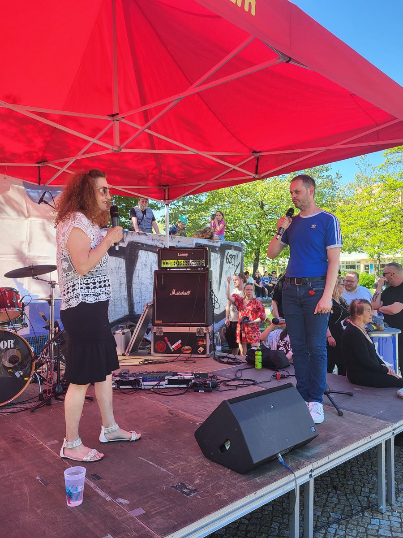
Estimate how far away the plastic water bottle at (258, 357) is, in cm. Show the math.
Edge pixels: (258, 346), (258, 369)
Actual span ≈ 27.6 cm
Span in the image = 369 - 346 = 23 px
Focal length ≈ 400 px
Depth = focal length * actual span / span in the image = 400 * 27.6 / 23 = 480.0 cm
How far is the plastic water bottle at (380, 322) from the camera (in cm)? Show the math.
Edge pixels: (379, 312), (380, 331)
Actual span ≈ 21.3 cm
Span in the image = sqrt((380 - 379)^2 + (331 - 312)^2) = 19 px
Depth = focal length * actual span / span in the image = 400 * 21.3 / 19 = 448.4 cm
